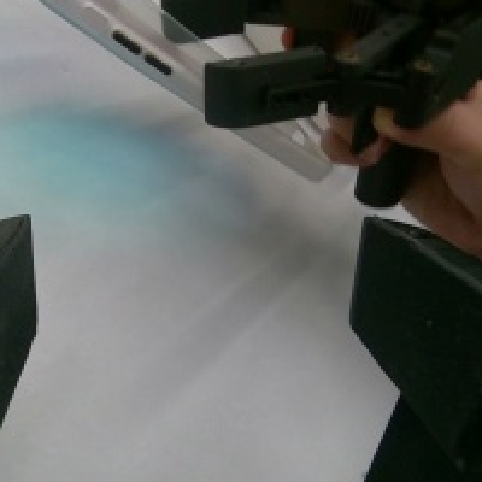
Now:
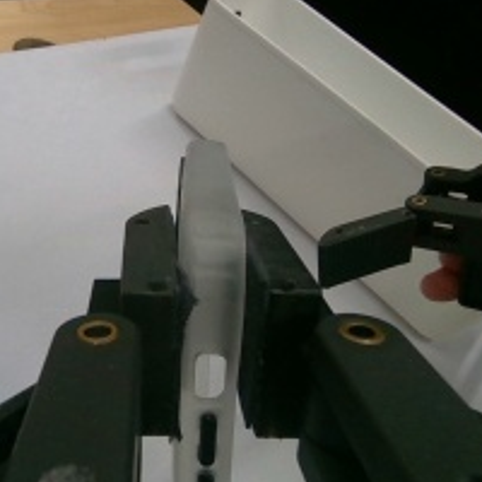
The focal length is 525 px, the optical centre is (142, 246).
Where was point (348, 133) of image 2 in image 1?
out of view
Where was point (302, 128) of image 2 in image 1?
out of view
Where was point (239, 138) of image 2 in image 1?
out of view
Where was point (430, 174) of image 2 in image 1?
moved
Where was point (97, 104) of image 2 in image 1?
out of view
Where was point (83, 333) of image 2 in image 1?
on the gripper
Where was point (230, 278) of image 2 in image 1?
moved
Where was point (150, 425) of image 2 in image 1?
on the gripper
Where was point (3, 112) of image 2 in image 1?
out of view
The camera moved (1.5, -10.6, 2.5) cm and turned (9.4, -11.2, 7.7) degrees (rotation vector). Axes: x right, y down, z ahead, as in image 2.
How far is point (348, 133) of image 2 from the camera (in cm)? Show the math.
In image 1: out of view, so can't triangulate
Estimated depth ≈ 31.9 cm
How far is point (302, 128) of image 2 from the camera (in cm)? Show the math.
In image 1: out of view, so can't triangulate
Estimated depth ≈ 34.0 cm
